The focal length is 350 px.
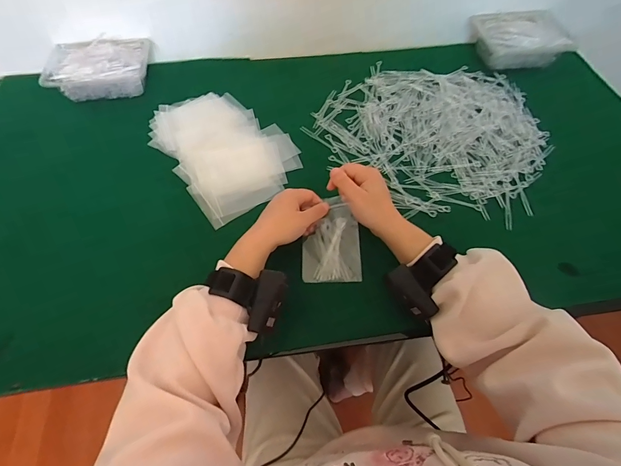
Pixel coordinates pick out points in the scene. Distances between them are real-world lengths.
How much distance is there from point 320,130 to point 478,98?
30.5 centimetres

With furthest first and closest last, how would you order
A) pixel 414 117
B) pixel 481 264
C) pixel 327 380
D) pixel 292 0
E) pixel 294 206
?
pixel 327 380
pixel 292 0
pixel 414 117
pixel 294 206
pixel 481 264

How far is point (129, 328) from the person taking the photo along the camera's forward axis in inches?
19.98

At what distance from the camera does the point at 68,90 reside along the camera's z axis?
2.038 feet

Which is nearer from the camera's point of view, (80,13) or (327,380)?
(80,13)

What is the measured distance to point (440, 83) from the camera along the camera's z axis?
680 millimetres

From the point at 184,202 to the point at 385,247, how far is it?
29.8 cm

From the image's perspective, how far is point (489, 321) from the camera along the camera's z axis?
0.39 metres

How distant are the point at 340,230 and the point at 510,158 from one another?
1.097ft

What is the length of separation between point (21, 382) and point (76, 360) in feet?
0.21

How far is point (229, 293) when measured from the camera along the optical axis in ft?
1.27

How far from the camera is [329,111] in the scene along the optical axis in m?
0.65

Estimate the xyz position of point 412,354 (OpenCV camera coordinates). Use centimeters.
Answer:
(19.0, 22.7, 64.3)

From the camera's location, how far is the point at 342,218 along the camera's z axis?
48.2cm

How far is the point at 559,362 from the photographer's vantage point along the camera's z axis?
0.34 meters

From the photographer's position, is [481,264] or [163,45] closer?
[481,264]

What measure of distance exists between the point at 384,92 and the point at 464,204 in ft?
0.92

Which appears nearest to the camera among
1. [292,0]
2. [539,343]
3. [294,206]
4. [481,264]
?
[539,343]

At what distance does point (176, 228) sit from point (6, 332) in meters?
0.25

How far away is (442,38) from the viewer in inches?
29.44

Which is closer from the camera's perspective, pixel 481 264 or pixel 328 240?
pixel 481 264

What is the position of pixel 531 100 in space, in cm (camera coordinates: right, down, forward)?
(61.0, -36.4, 97.8)

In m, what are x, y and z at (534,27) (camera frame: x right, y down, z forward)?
(0.439, -0.400, 0.696)
